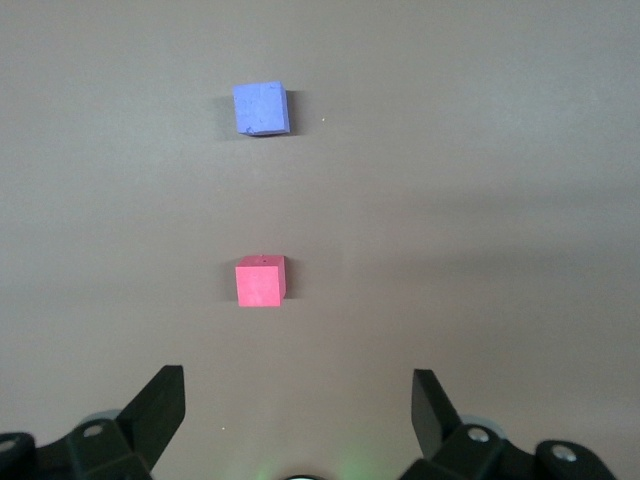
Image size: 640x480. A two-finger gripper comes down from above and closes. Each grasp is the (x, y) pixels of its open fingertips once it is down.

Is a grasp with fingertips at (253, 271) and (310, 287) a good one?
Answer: No

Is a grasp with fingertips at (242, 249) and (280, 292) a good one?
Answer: No

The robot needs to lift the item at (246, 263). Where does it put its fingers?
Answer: [[235, 287], [290, 279]]

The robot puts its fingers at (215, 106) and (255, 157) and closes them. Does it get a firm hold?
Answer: No

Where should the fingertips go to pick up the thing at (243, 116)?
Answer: [[233, 114], [294, 107]]

